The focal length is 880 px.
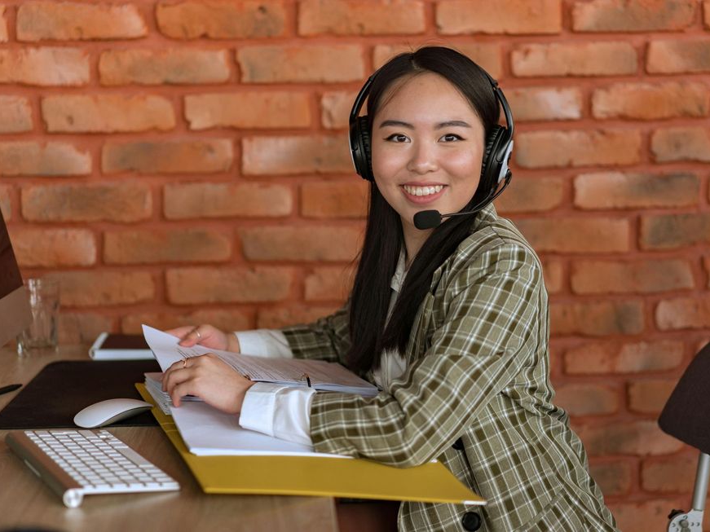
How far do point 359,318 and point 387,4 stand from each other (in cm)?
70

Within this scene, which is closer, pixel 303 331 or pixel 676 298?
pixel 303 331

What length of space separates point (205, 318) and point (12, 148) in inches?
20.8

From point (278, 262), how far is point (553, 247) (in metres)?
0.58

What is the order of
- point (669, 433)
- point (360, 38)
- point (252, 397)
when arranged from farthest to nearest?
point (360, 38) > point (669, 433) > point (252, 397)

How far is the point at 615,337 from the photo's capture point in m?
1.90

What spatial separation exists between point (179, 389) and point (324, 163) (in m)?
0.84

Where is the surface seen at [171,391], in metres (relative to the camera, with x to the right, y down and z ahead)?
(-0.23, 0.16, 1.11)

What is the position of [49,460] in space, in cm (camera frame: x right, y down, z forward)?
(-33, 21, 96)

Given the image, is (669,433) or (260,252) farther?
(260,252)

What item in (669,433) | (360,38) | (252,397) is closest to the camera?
(252,397)

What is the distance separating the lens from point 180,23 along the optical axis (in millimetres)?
1779

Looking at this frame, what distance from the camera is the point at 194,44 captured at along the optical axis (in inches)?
70.5

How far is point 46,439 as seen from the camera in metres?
1.04

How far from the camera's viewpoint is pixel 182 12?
1775 mm

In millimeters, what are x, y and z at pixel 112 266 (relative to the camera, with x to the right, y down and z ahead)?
(-510, 0, 1852)

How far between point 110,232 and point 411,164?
80cm

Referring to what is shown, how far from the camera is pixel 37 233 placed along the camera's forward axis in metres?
1.83

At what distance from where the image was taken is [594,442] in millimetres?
1924

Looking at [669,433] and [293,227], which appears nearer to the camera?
[669,433]

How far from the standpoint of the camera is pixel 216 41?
179 centimetres

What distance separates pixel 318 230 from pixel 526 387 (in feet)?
2.44

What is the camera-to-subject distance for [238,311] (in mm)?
1874
